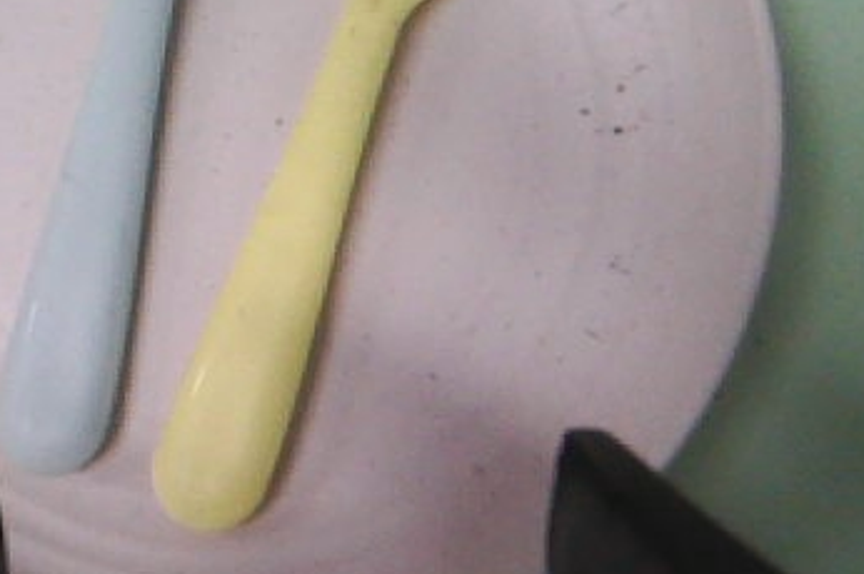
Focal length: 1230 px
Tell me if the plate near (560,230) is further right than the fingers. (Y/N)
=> Y
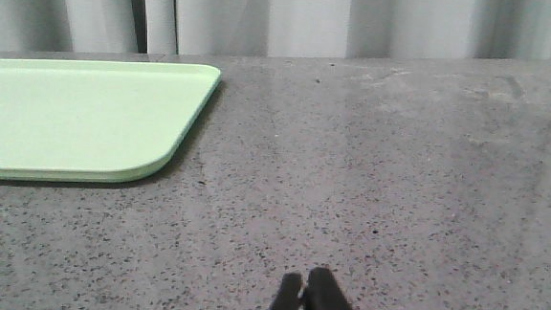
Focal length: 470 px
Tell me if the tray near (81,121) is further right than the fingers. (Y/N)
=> N
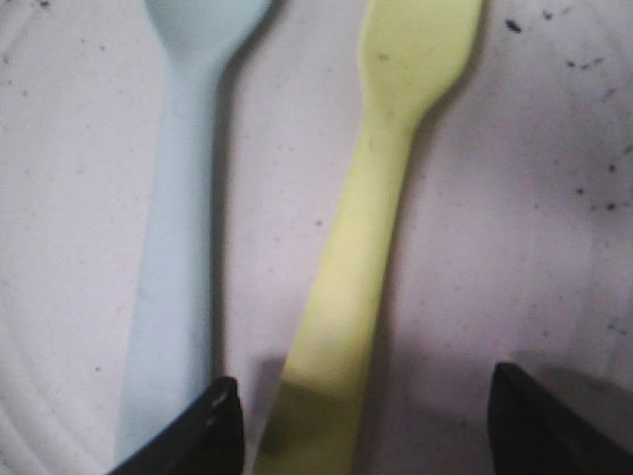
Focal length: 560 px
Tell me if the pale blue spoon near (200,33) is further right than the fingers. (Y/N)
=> N
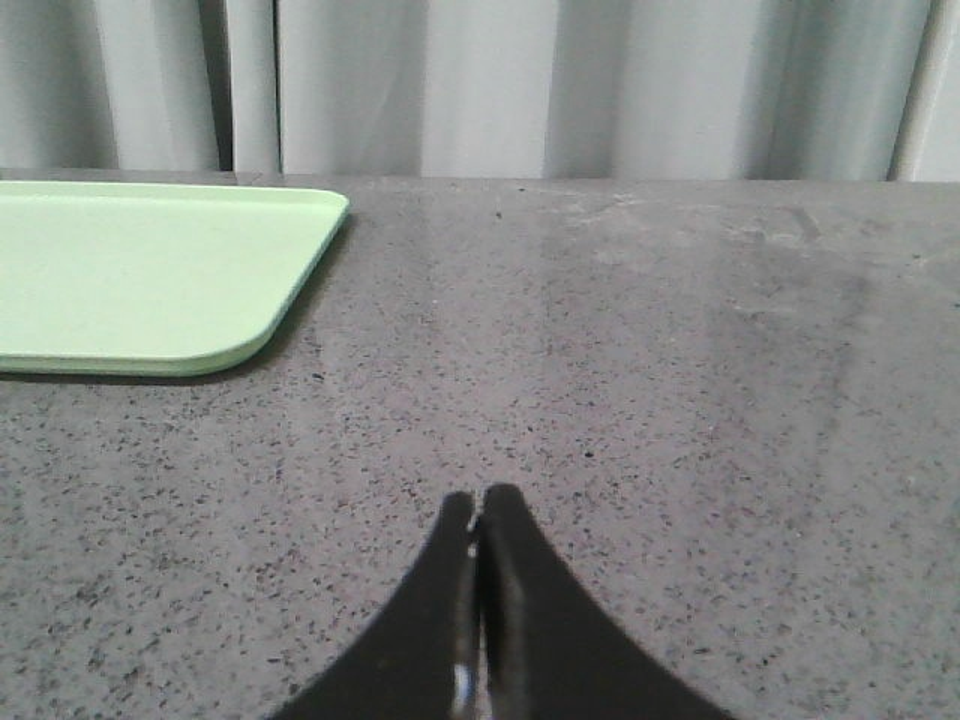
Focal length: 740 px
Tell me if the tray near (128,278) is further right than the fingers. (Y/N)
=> N
